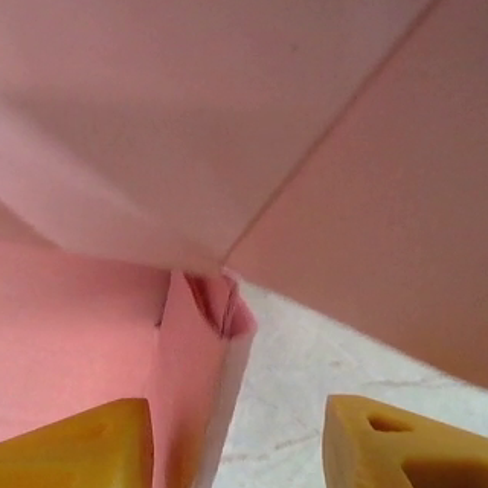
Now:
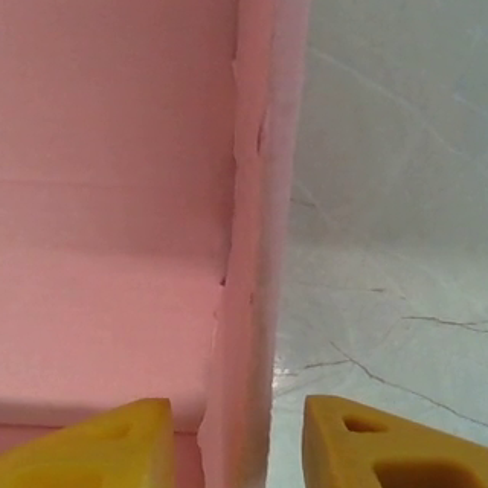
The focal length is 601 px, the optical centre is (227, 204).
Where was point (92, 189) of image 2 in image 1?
[44, 310]
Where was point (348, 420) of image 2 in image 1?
on the gripper
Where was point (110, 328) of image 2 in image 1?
hidden
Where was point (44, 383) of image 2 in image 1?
out of view
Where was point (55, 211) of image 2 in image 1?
[7, 336]
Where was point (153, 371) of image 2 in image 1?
hidden
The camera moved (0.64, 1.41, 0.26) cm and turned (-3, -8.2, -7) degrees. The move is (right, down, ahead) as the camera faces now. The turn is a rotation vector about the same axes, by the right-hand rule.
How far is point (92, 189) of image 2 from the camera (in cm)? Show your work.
In image 1: (44, 310)
Lens distortion: small
Corrected for the turn = (44, 310) rotated by (3, 8.2, 7) degrees = (126, 258)
Disparity in y = 258 - 189 = 69 px
Pixels from centre = 258 - 204 = 54 px
Depth = (focal length * move down - pixels from centre * move ahead) / disparity = (601 * 1.41 - 54 * 0.26) / 69 = (847.41 - 14.04) / 69 = 833.37 / 69 = 12.1 cm
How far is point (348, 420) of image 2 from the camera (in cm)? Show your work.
In image 1: it moves with the camera, so can't triangulate
Estimated depth ~ 8.1 cm
